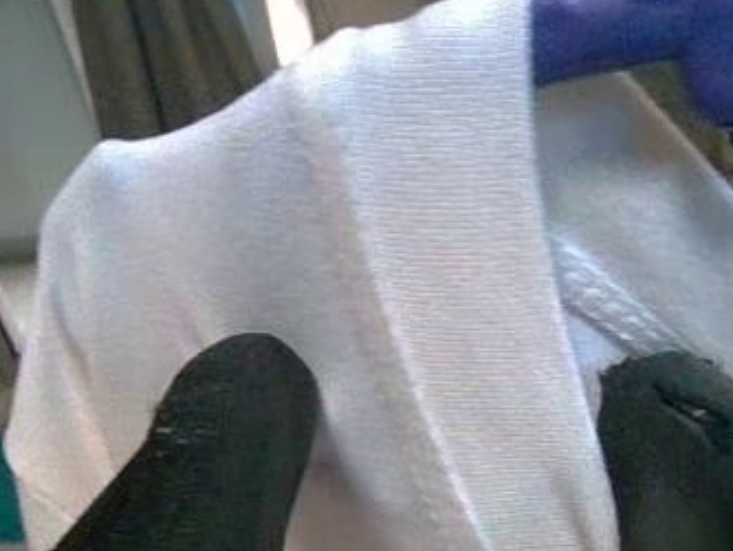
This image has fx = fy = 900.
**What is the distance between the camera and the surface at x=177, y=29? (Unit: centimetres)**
around 103.5 centimetres

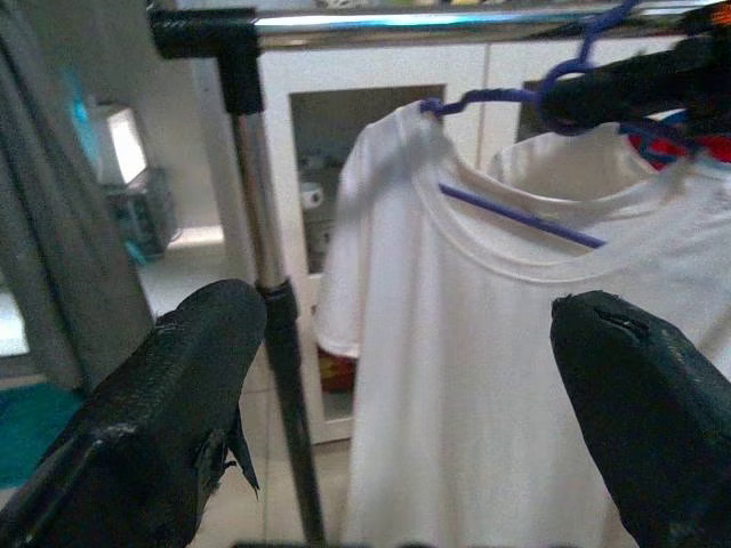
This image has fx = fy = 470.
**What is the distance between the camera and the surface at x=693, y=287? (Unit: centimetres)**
around 28.6 centimetres

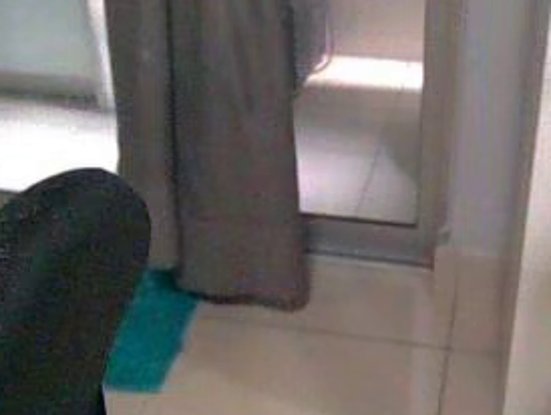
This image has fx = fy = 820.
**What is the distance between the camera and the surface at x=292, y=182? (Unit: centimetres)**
around 117.8 centimetres

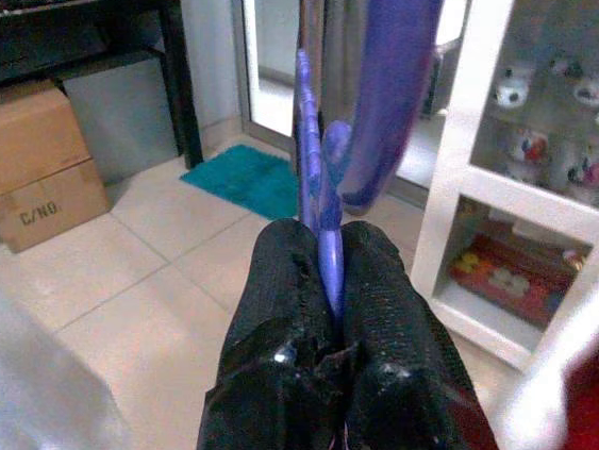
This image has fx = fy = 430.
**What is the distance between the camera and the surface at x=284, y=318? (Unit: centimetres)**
around 6.4 centimetres

